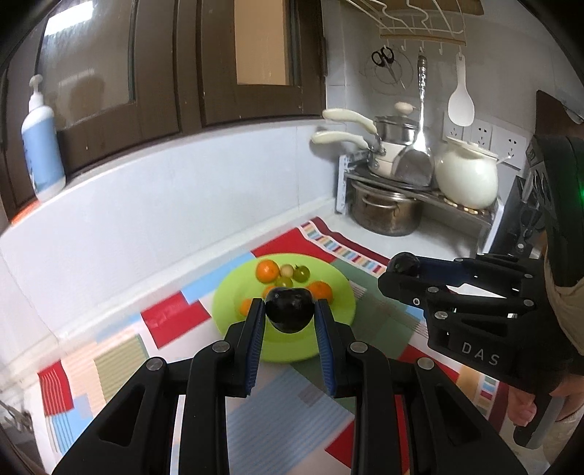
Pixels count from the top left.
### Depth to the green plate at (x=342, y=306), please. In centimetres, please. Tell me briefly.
About 32.2cm from the camera.

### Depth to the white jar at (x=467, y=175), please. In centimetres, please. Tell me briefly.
About 30.8cm from the camera.

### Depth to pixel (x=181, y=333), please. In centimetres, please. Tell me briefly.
About 29.7cm from the camera.

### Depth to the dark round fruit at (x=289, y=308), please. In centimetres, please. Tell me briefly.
About 11.3cm from the camera.

